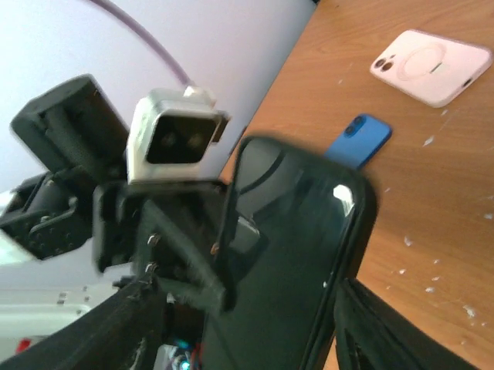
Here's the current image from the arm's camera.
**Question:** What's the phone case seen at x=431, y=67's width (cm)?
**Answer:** Something like 8.7 cm.

